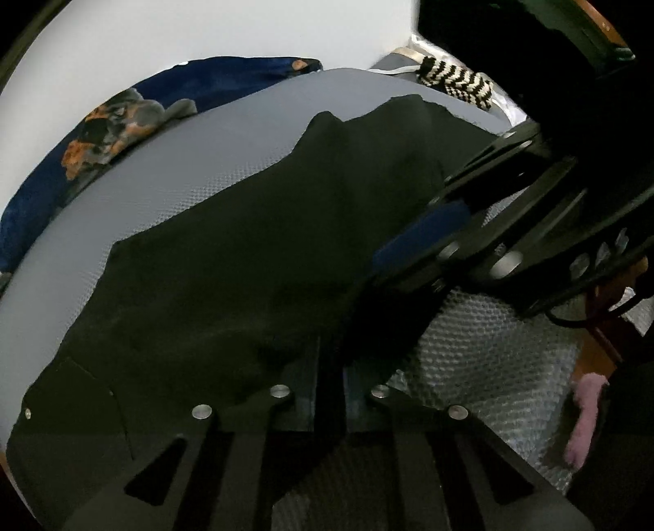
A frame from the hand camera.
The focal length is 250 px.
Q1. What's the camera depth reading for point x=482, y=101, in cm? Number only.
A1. 52.1

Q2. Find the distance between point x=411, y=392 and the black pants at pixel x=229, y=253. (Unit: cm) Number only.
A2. 15.3

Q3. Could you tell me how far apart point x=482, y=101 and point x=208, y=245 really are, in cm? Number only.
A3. 84.1

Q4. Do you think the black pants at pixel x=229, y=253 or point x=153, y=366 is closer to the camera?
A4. point x=153, y=366

